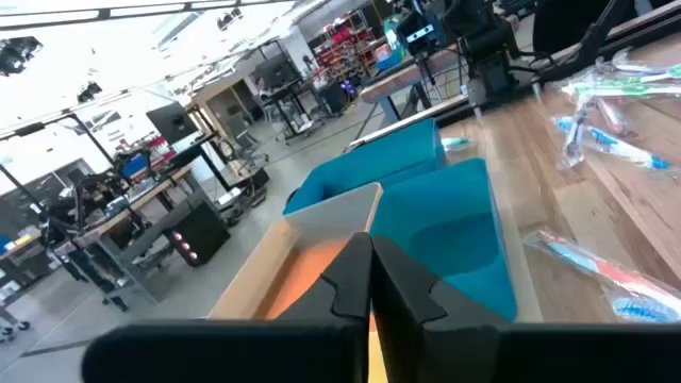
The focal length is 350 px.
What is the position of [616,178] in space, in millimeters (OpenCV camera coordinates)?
(259, -16, 322)

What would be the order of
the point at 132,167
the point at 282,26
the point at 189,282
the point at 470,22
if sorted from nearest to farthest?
the point at 470,22
the point at 189,282
the point at 132,167
the point at 282,26

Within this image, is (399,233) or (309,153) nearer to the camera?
(399,233)

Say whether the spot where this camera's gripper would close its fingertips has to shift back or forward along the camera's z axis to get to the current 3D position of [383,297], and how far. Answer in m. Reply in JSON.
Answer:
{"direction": "back", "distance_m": 0.022}

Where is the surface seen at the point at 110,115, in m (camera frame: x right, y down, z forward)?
(-3.316, -1.129, 4.864)

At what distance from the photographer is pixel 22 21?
158.01 inches

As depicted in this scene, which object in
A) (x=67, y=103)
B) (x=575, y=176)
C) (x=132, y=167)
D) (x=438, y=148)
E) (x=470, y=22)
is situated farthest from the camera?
(x=67, y=103)

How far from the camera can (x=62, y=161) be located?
14.278 feet

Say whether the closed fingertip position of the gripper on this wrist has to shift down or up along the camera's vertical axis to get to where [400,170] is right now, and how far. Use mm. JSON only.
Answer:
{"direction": "up", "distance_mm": 62}

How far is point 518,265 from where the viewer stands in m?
0.298

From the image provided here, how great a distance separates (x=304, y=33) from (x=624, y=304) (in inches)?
247.15

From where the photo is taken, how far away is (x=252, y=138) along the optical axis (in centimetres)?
621.4

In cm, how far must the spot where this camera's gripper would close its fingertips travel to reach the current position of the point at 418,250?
30.8

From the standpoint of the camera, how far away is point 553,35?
81.47 inches

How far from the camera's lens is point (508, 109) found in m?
0.599

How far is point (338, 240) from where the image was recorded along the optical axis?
513mm

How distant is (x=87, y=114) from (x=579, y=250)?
19.234 ft

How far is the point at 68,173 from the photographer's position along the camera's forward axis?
4.371 metres

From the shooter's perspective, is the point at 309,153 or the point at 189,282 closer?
the point at 189,282

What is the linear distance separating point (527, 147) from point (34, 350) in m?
5.032

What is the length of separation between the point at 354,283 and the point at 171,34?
21.512 ft

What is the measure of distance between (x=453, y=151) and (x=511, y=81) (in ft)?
0.752

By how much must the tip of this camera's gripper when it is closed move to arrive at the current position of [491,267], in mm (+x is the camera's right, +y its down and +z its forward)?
(93, 32, 129)

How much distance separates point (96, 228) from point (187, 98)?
3.096 meters

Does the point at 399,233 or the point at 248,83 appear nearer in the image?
the point at 399,233

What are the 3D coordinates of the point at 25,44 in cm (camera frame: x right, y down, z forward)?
(-399.3, -189.1, 429.5)

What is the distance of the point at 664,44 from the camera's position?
55.2cm
